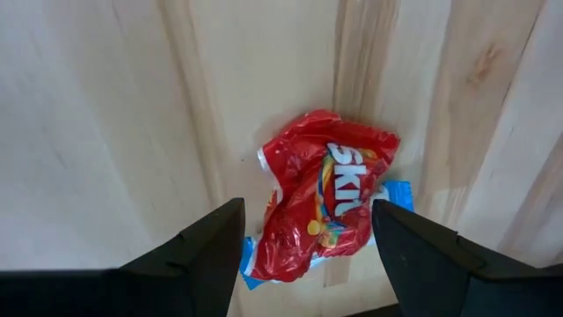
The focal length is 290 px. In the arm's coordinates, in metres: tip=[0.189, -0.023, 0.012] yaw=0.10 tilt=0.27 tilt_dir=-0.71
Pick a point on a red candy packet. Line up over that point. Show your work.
Red candy packet: pixel (329, 154)
Spot straight below the gripper: (310, 210)
Offset right in the picture ≈ 0.009 m
Offset up in the picture ≈ 0.018 m
Picture right, in the arm's axes = (cos(yaw), sin(yaw)) = (cos(0.10), sin(0.10)) = (0.995, 0.100)
Picture up, in the arm's axes = (-sin(yaw), cos(yaw)) = (-0.100, 0.995)
Move = offset right × picture right + offset up × picture up = 0.009 × (0.995, 0.100) + 0.018 × (-0.100, 0.995) = (0.007, 0.019) m
New position = tip + move = (0.189, -0.023) + (0.007, 0.019) = (0.196, -0.004) m
Length of the move = √(0.007² + 0.019²) = 0.02025 m
Lined up before the move (within 0.02 m)? 0.02025 ≥ 0.02, so no
